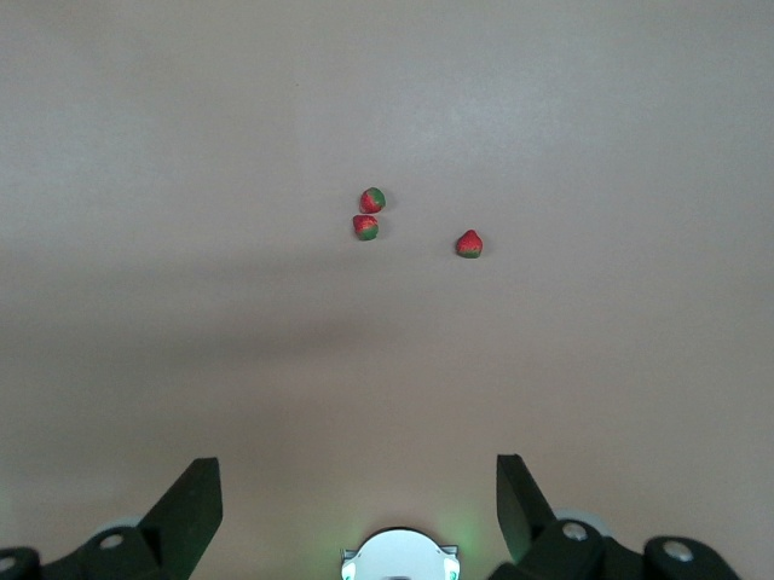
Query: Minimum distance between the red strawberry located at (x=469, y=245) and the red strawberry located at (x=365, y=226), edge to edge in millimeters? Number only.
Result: 105
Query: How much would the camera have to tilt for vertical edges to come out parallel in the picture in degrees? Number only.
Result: 75
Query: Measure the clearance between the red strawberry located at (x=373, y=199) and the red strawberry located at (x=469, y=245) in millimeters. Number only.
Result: 107
